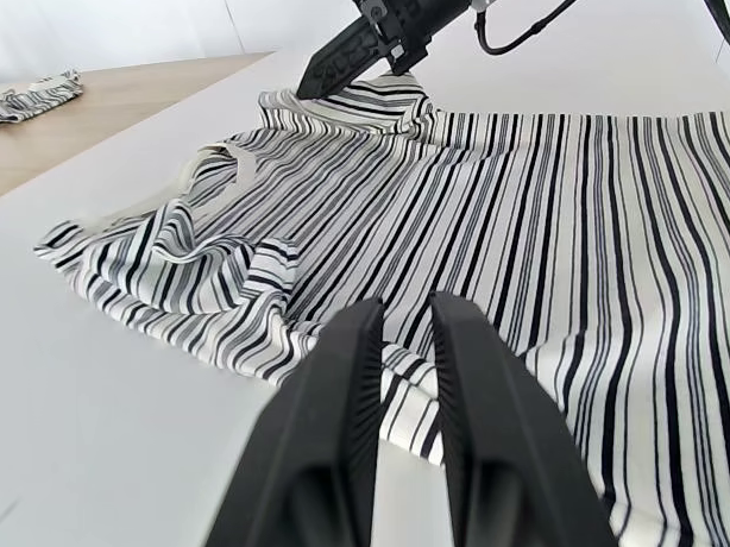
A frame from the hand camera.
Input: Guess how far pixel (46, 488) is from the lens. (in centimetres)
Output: That's 15.1 centimetres.
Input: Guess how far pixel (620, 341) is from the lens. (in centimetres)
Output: That's 15.1 centimetres.
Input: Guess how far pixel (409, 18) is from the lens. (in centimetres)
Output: That's 25.0 centimetres.
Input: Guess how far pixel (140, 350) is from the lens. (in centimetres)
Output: That's 20.4 centimetres.
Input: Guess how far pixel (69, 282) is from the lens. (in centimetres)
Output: That's 25.9 centimetres.
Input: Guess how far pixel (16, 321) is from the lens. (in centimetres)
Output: That's 24.1 centimetres.
